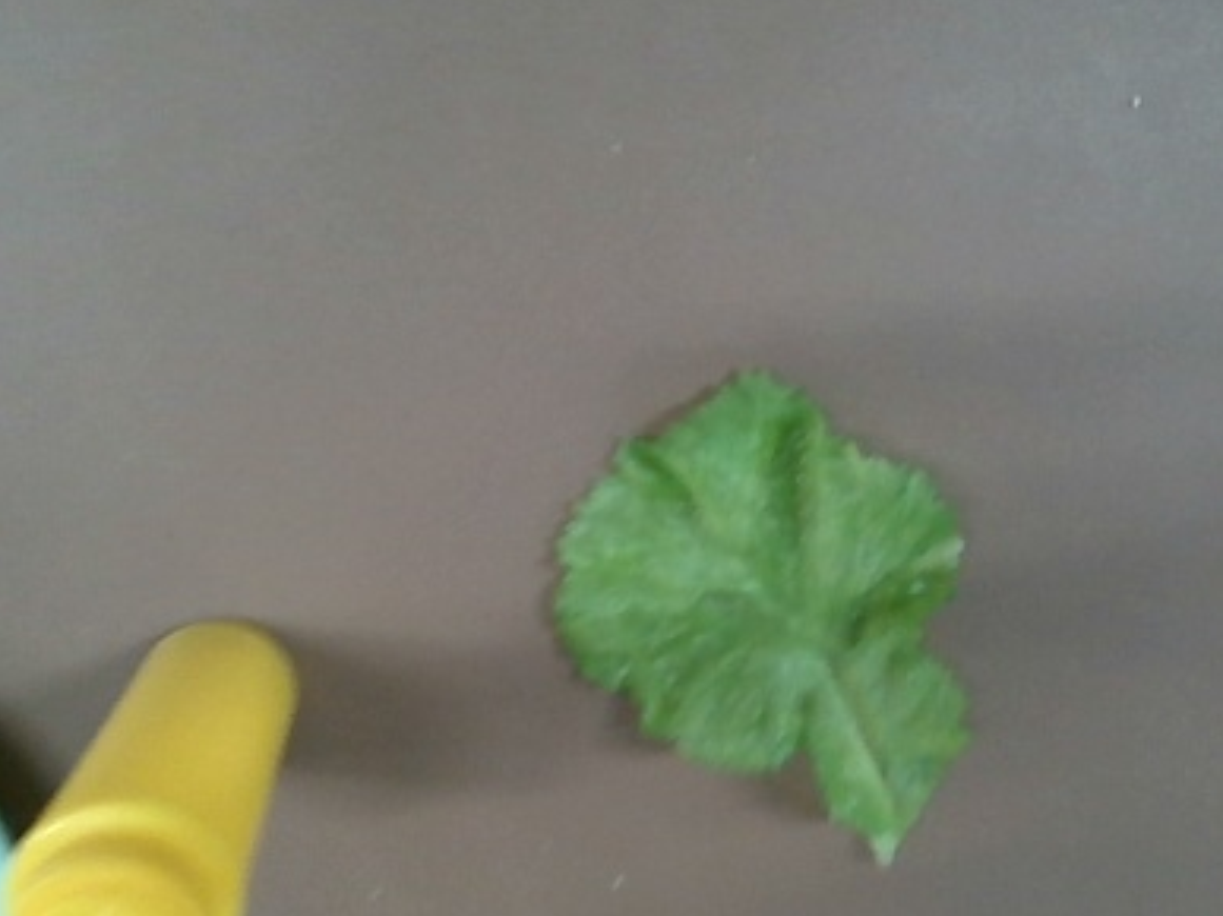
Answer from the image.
[request] which way does the yellow squeeze bottle need to move to get to the leaf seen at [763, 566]? left or right?
[reply] Right
[request] Is the leaf less than 30cm wide? Answer yes or no.
[reply] Yes
[request] Looking at the yellow squeeze bottle, would the leaf have to come closer to the camera or go farther from it to end up there?
[reply] Closer
